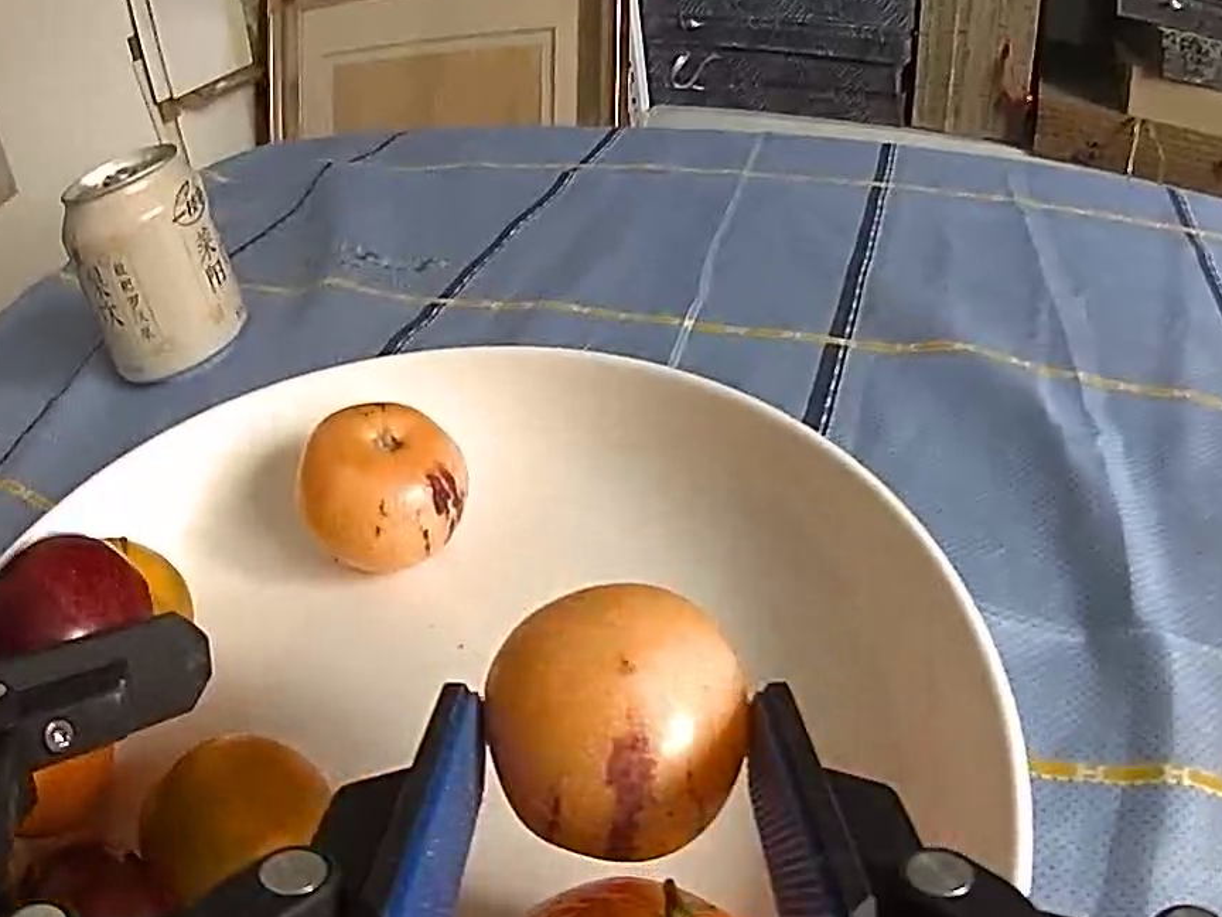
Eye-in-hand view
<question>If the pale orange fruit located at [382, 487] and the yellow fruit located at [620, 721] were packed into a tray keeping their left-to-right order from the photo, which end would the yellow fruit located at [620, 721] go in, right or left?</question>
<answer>right</answer>
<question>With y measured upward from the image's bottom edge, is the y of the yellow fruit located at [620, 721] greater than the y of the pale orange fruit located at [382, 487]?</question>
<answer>no</answer>
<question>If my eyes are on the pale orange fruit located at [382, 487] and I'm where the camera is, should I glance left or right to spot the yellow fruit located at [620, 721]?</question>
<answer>right</answer>
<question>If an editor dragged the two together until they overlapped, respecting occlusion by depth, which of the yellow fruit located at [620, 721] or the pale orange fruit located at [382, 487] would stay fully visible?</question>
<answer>the yellow fruit</answer>
